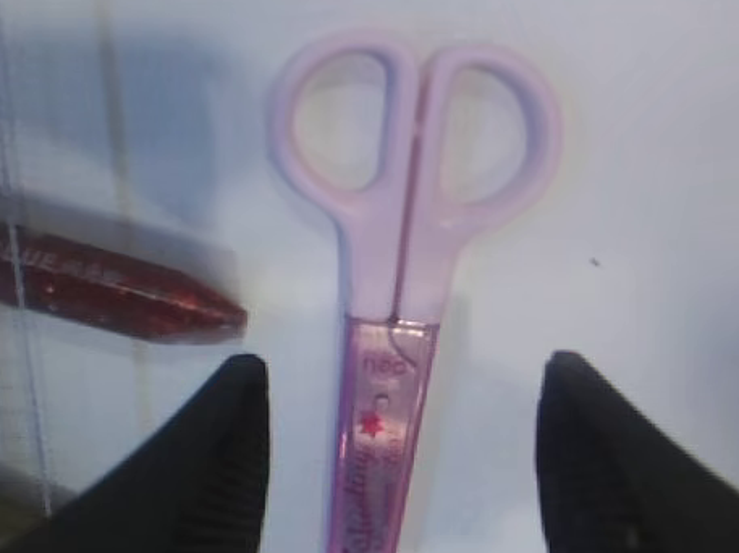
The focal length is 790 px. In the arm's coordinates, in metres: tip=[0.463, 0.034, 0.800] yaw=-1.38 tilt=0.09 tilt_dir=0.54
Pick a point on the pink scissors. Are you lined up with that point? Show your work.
Pink scissors: pixel (405, 232)
Where the gripper would land: (406, 316)
Offset right in the image ~ -0.001 m
Offset up in the image ~ 0.016 m
Image right, in the arm's axes = (cos(yaw), sin(yaw)) = (cos(-1.38), sin(-1.38)) = (0.190, -0.982)
Image up, in the arm's axes = (-sin(yaw), cos(yaw)) = (0.982, 0.190)
Move = offset right * image right + offset up * image up = -0.001 * (0.190, -0.982) + 0.016 * (0.982, 0.190) = (0.016, 0.004) m
Target = tip + move = (0.463, 0.034) + (0.016, 0.004) = (0.479, 0.038) m
Length of the move = sqrt(0.016**2 + 0.004**2) = 0.016 m
Lined up (within 0.02 m)? 0.016 < 0.02, so yes
